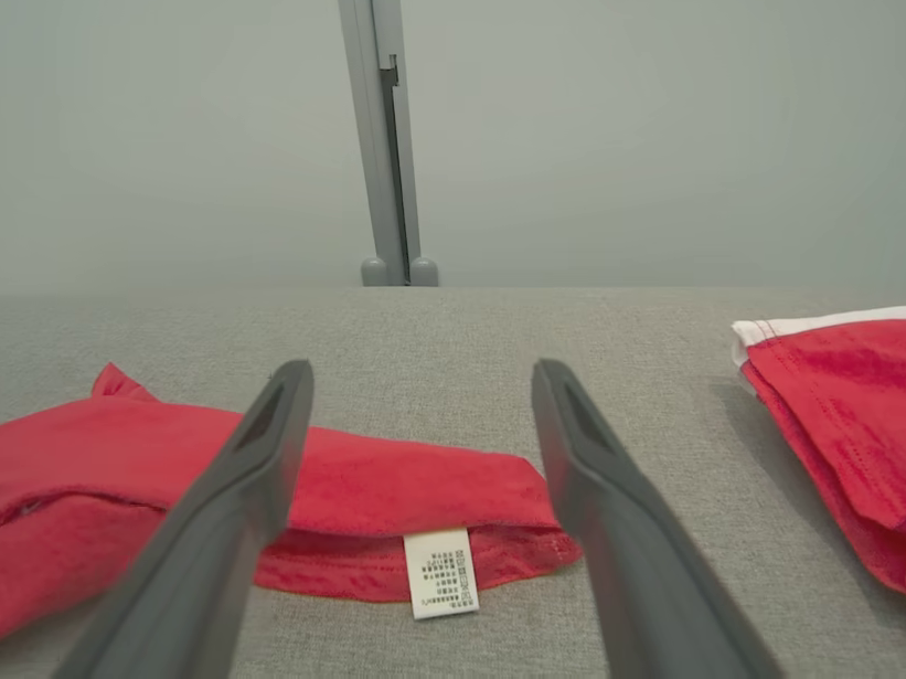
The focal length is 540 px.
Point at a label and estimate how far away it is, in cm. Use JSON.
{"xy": [440, 571], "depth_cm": 21.0}
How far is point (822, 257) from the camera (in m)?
0.679
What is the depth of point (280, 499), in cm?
8.4
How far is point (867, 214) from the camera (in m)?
0.642
